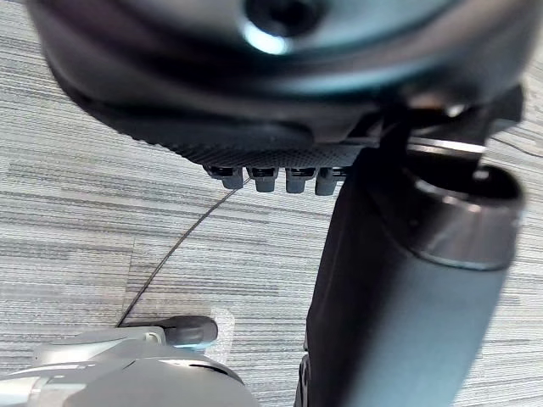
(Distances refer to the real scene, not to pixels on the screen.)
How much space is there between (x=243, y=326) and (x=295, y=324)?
126 millimetres

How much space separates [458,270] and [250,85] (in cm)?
4.9

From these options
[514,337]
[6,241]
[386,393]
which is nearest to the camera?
[386,393]

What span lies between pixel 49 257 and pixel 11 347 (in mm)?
183

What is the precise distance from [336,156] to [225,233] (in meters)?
0.54

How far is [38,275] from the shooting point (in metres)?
0.49

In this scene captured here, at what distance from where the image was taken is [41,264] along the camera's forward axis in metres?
0.49

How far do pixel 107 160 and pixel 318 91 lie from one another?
0.62 m

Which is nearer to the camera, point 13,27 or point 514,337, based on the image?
point 13,27

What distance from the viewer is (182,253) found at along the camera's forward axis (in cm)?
55.5

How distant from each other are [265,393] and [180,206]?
47.2cm

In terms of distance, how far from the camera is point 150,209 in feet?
1.79

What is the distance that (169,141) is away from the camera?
0.216 ft

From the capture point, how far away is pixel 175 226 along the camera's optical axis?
0.56 m

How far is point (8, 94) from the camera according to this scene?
492 mm

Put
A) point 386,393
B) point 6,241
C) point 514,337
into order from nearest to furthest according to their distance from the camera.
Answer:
1. point 386,393
2. point 6,241
3. point 514,337

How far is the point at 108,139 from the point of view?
537mm

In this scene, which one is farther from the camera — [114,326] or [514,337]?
[514,337]

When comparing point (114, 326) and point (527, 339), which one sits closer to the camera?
point (114, 326)

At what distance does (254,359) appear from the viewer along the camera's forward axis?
0.58 metres

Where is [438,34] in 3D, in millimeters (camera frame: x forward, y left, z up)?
(39, -25, 29)

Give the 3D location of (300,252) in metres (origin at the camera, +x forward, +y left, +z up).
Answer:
(0.633, -0.046, -0.089)

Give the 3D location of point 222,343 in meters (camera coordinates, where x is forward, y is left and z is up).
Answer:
(0.564, 0.133, -0.283)
